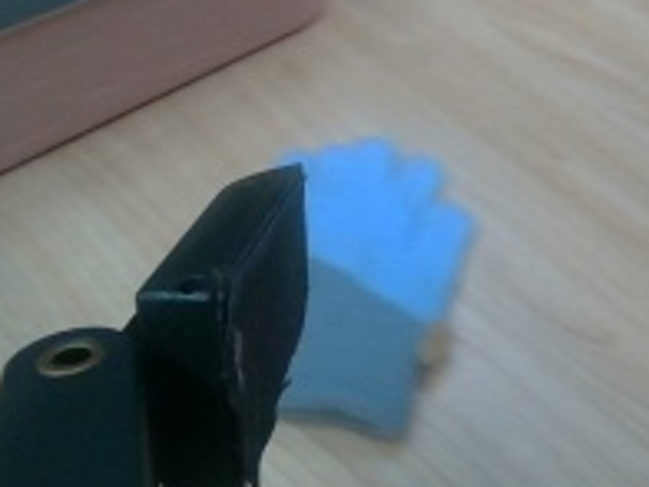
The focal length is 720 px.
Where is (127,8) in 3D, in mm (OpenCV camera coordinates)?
(-82, -100, 312)

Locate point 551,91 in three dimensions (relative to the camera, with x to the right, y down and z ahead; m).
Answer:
(0.116, -0.078, 0.351)

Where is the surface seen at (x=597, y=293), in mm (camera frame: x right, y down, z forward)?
(111, 20, 282)

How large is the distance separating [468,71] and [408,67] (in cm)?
3.1

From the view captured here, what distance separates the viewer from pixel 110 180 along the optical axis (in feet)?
1.101

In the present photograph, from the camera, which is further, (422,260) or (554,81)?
(554,81)

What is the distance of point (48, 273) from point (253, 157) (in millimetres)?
98

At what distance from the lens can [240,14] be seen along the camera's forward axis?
35.2 centimetres

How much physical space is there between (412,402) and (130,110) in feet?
0.661

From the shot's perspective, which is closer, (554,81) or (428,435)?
(428,435)

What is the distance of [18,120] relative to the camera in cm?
32.3

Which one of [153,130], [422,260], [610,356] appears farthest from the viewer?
[153,130]

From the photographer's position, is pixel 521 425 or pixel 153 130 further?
pixel 153 130

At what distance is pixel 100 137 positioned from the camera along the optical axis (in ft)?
1.153

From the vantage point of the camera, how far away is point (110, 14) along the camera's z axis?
310mm

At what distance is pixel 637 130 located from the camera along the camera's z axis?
0.331m

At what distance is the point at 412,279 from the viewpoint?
283 millimetres

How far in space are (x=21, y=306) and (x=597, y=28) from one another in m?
0.314

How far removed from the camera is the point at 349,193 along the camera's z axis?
31.1cm

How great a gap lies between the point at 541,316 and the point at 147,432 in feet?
0.779

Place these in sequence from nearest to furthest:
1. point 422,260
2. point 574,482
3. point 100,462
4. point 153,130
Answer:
point 100,462
point 574,482
point 422,260
point 153,130

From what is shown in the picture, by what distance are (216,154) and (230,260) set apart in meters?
0.270

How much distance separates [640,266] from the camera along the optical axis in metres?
0.287
